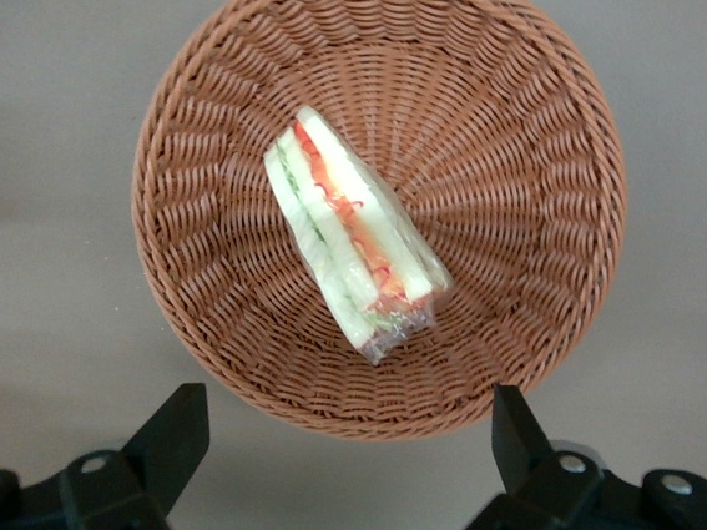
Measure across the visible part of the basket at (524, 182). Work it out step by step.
Actual size ≈ 28.7 cm
Edge pixels: (170, 323), (586, 66)
Size in pixels = sqrt((586 - 170)^2 + (323 - 66)^2) = 489 px
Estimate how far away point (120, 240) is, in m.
0.34
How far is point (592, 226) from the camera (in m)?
0.29
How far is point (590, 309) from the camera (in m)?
0.29
